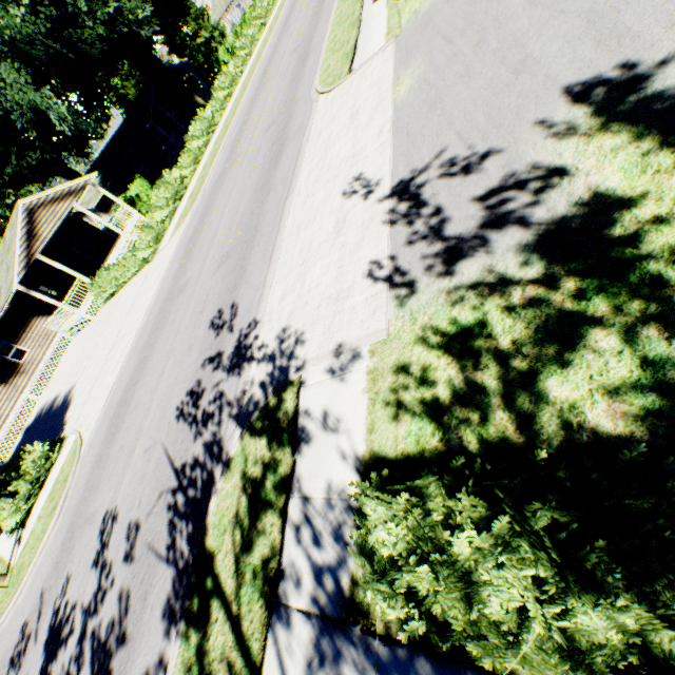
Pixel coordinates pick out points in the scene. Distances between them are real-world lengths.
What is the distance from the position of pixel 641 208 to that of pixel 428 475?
344 centimetres

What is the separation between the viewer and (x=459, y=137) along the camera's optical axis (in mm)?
5887

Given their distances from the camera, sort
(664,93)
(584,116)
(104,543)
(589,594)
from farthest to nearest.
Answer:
(104,543) → (584,116) → (664,93) → (589,594)

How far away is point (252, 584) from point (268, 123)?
17.5 meters

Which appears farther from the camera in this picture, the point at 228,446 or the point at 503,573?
the point at 228,446

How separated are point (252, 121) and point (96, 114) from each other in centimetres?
4450

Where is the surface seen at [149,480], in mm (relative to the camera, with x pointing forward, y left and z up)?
(7824, 4364, -3313)

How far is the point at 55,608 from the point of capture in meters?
8.09

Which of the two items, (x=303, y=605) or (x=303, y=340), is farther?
(x=303, y=340)

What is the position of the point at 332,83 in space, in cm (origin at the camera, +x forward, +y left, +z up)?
(1162, 16, 874)

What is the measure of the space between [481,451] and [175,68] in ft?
173

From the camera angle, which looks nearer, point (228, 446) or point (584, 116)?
point (584, 116)

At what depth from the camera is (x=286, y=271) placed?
7.86 meters

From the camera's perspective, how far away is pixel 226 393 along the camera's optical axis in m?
7.23

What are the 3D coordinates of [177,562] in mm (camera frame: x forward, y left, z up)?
(5836, 2763, -3894)

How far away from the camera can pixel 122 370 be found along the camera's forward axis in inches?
526

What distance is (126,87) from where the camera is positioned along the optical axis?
51844 mm

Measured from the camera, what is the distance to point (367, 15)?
1255 cm

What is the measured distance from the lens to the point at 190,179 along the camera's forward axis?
23625 millimetres

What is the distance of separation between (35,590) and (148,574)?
6375mm

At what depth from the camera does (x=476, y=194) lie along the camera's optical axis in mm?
5020

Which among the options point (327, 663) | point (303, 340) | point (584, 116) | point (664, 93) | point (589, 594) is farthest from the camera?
point (303, 340)

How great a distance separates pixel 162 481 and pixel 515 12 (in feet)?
38.9
